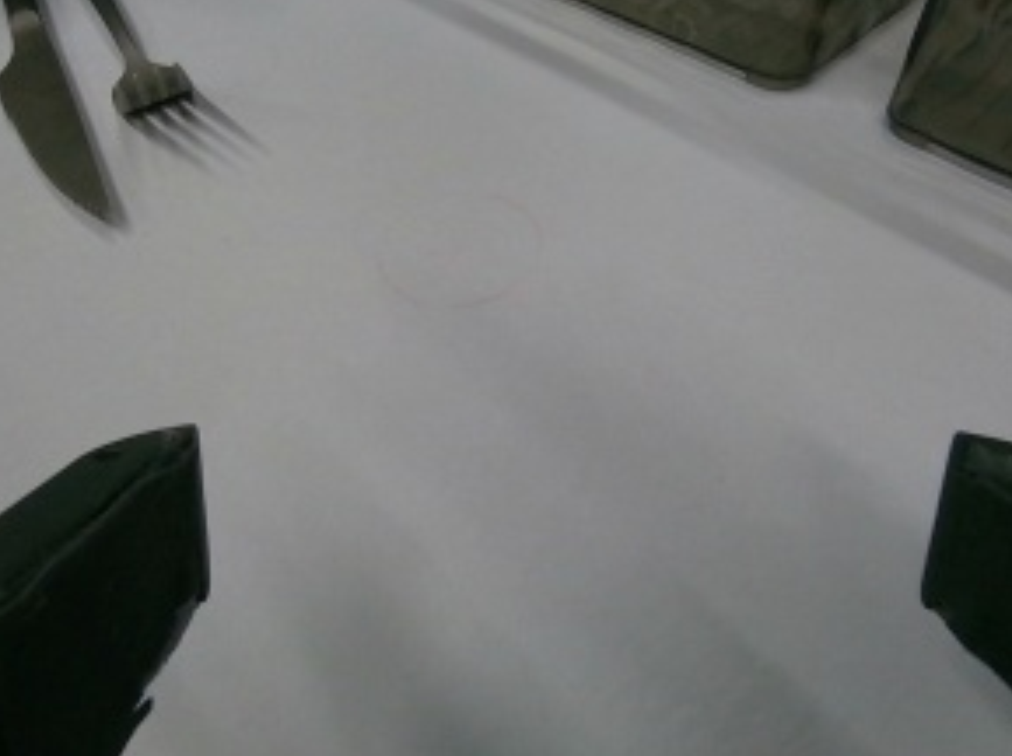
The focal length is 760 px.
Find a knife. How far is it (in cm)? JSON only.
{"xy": [36, 92], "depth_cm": 24.2}
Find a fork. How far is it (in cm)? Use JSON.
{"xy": [155, 85], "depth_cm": 23.5}
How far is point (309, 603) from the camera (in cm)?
13.2
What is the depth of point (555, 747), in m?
0.115
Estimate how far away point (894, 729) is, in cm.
11.1
